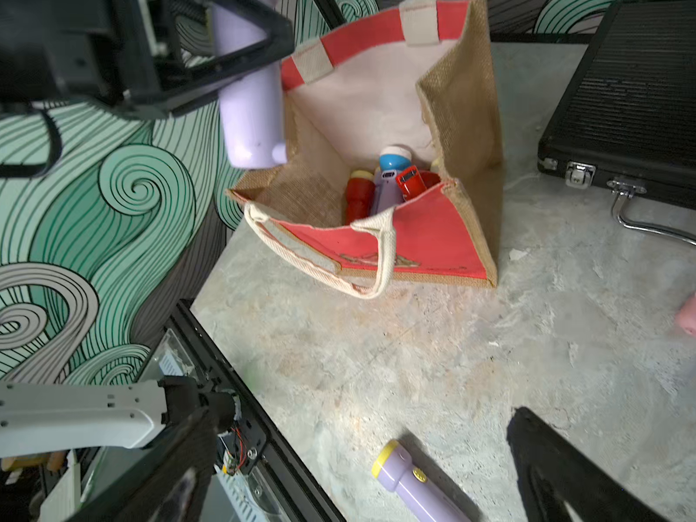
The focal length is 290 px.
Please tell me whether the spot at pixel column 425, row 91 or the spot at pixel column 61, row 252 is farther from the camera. The spot at pixel column 61, row 252 is the farther one.
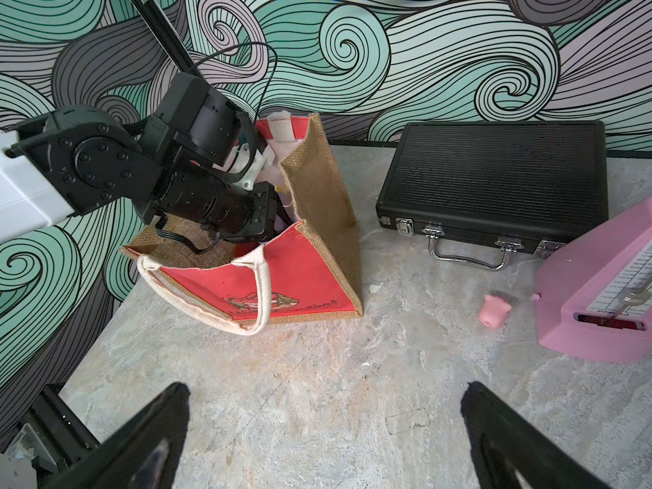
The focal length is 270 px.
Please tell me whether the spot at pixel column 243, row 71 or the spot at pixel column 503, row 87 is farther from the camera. The spot at pixel column 243, row 71 is the farther one.
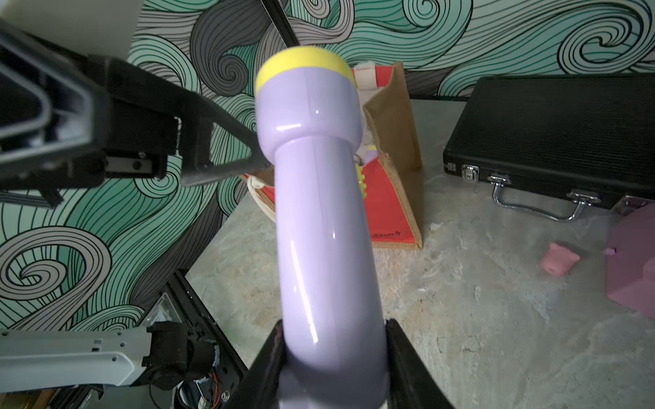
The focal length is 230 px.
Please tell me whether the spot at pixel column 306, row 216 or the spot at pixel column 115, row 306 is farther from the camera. The spot at pixel column 115, row 306 is the farther one.
